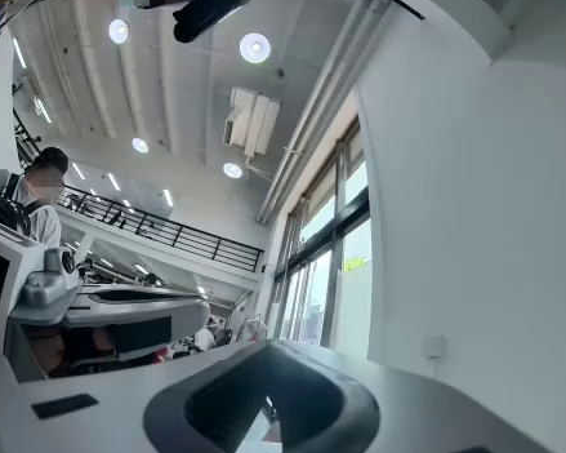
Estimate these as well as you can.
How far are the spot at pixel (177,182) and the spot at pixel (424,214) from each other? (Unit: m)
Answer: Approx. 6.00 m.
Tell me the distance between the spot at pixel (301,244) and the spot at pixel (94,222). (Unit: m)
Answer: Approx. 5.34 m.
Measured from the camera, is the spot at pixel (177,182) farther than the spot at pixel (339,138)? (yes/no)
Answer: Yes.
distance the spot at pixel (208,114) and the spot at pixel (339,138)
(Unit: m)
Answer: Approx. 3.34 m.
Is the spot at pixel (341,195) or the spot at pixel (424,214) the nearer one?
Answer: The spot at pixel (424,214).
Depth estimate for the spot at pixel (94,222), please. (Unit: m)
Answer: Approx. 3.91 m.
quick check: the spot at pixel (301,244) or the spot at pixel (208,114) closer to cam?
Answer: The spot at pixel (301,244).
